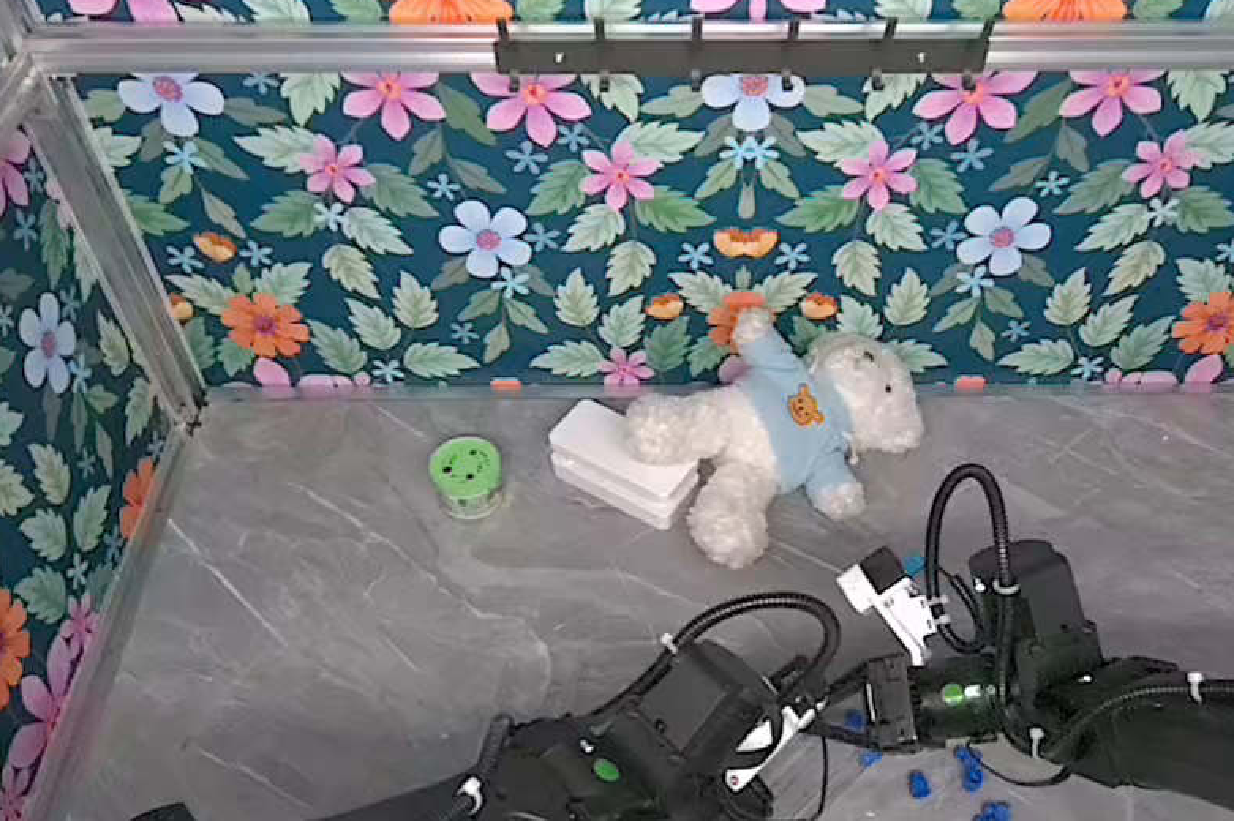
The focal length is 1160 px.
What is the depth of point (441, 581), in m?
1.082
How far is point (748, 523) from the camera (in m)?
1.038
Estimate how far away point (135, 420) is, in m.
1.185
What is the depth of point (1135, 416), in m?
1.217
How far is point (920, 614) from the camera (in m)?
0.841
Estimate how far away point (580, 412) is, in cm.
114.3
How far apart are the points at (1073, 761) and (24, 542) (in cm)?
87.1
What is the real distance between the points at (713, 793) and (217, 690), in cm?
51.3
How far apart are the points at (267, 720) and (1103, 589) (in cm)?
76.1
